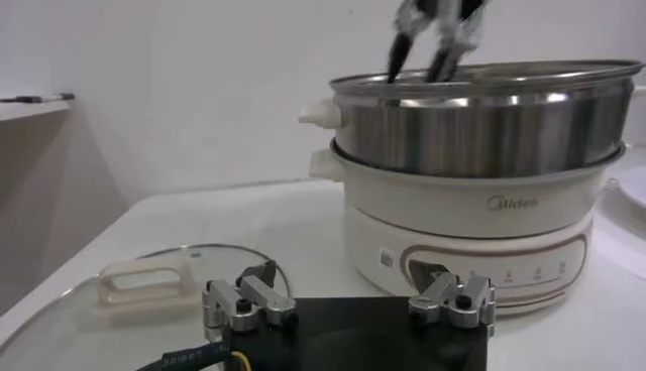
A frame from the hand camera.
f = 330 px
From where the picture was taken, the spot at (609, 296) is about 33 centimetres away.
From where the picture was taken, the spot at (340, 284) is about 39 centimetres away.
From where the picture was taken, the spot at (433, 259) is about 30 centimetres away.
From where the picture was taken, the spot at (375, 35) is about 63 centimetres away.
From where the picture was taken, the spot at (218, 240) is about 50 centimetres away.
